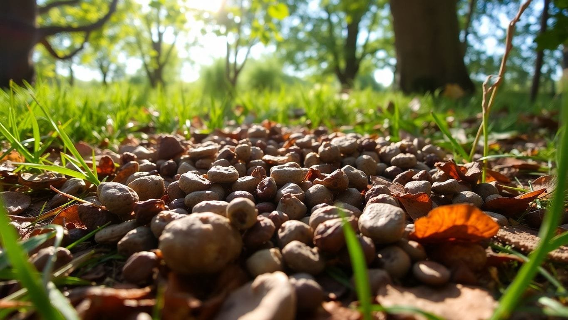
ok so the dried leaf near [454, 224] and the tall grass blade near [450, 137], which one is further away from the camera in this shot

the tall grass blade

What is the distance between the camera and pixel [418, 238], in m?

around 0.297 m

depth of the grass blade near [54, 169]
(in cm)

around 37.2 cm

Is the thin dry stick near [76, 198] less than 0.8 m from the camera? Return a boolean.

true

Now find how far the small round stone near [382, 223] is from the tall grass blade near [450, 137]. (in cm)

around 21.8 cm

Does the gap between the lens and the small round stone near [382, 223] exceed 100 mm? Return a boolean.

true

